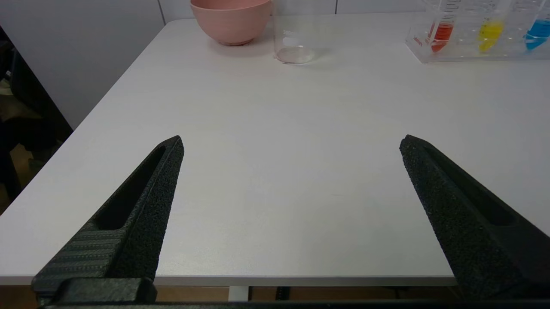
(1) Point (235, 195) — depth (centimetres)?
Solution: 27.2 cm
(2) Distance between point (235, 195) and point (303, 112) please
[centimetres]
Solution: 15.2 cm
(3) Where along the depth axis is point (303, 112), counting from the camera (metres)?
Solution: 0.364 m
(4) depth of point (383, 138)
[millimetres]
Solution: 322 mm
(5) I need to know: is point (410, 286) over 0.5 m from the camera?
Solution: No
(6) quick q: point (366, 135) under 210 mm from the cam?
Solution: No
